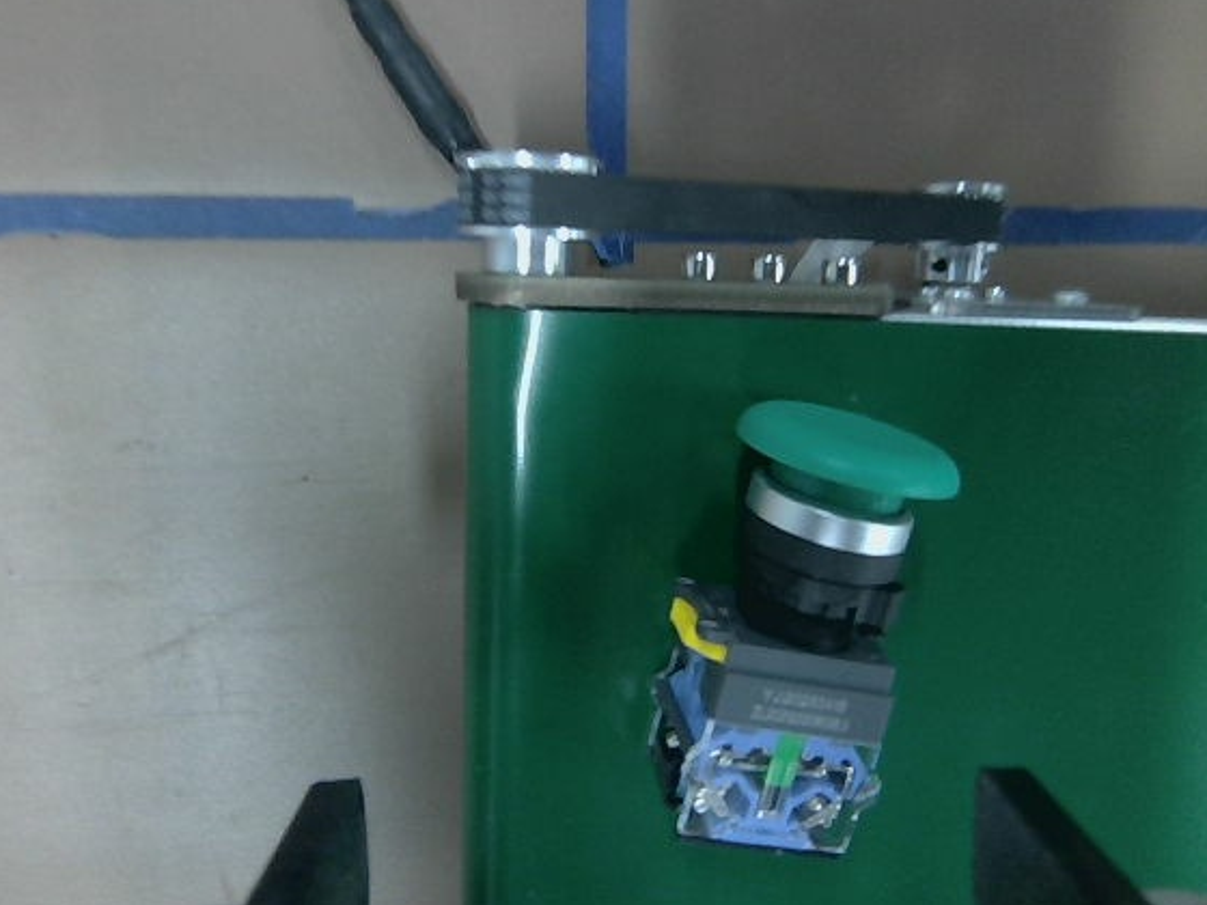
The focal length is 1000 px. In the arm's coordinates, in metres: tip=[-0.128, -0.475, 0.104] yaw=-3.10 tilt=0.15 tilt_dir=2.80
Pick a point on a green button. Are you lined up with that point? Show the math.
Green button: pixel (848, 462)
Going straight down, the gripper lands at: (617, 688)
Error right in the image ≈ 0.039 m
Error up in the image ≈ 0.048 m
Image right, in the arm's axes = (cos(yaw), sin(yaw)) = (cos(-3.10), sin(-3.10)) = (-0.999, -0.042)
Image up, in the arm's axes = (-sin(yaw), cos(yaw)) = (0.042, -0.999)
Move = error right × image right + error up × image up = 0.039 × (-0.999, -0.042) + 0.048 × (0.042, -0.999) = (-0.037, -0.050) m
Target = tip + move = (-0.128, -0.475) + (-0.037, -0.050) = (-0.165, -0.525) m
Distance to move = √((-0.037)² + (-0.050)²) = 0.062 m
Lined up (within 0.02 m)? 0.062 ≥ 0.02, so no
